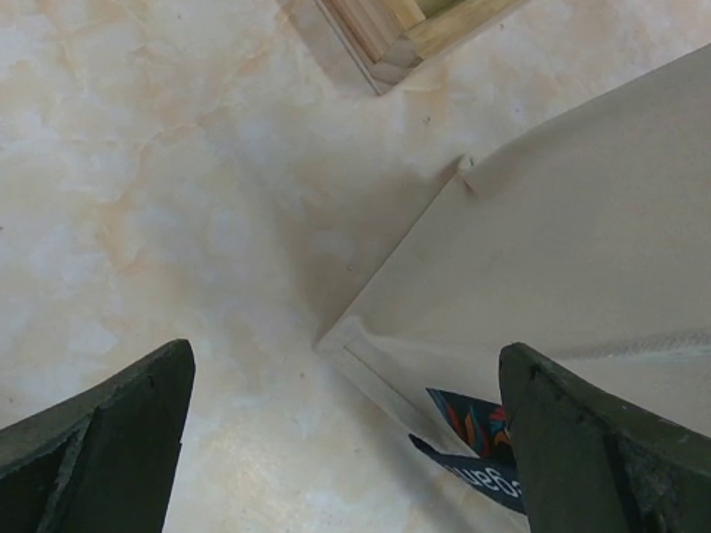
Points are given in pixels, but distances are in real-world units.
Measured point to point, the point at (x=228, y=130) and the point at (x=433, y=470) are 8.5 in apart.
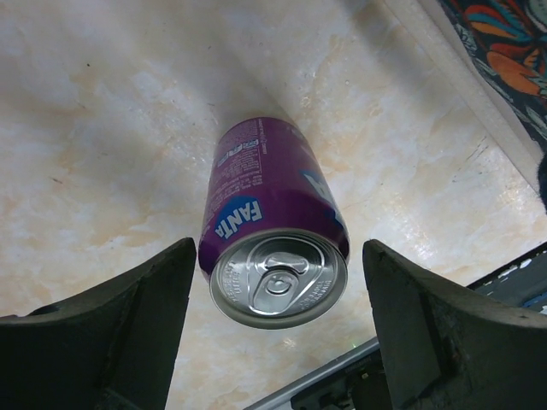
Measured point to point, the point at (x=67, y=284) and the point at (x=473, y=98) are 12.9 in apart.
